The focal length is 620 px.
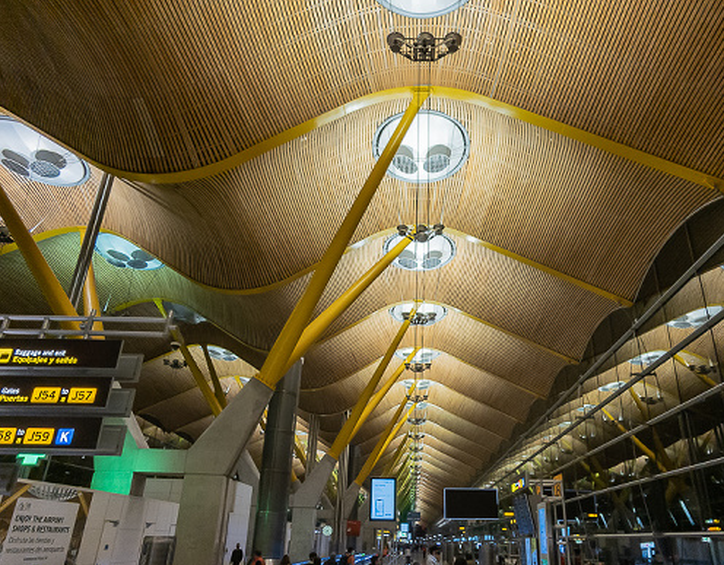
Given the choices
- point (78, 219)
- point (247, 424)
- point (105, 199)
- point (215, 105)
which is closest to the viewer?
point (215, 105)

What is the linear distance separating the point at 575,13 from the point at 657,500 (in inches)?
426

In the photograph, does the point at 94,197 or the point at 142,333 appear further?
the point at 94,197

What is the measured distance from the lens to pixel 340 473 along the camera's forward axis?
4139 cm

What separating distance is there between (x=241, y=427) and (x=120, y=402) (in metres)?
6.99

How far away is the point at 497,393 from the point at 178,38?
26424 millimetres

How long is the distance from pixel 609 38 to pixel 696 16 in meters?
1.55

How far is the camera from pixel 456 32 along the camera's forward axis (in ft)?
41.5

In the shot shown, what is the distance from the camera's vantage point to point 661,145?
11.9 m

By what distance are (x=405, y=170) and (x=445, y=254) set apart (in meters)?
5.46

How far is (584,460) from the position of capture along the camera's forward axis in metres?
21.1

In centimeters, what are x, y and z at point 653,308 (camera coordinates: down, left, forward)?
(66, -727, 1498)

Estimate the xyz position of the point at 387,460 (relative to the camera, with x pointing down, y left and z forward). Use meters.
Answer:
(20.16, -3.03, 71.31)

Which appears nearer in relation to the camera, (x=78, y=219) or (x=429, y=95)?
(x=429, y=95)

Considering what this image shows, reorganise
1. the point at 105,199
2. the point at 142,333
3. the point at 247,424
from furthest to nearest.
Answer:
the point at 105,199
the point at 247,424
the point at 142,333

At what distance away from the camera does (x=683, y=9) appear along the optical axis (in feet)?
32.2

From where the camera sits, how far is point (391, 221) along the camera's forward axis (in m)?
20.0

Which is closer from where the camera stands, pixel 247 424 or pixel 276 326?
pixel 247 424

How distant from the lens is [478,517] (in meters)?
19.3

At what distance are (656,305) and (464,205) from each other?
6447mm

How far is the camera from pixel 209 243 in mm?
18617

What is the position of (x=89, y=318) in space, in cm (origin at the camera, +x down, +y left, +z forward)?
(56, 426, 1026)

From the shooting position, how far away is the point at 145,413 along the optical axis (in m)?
42.9
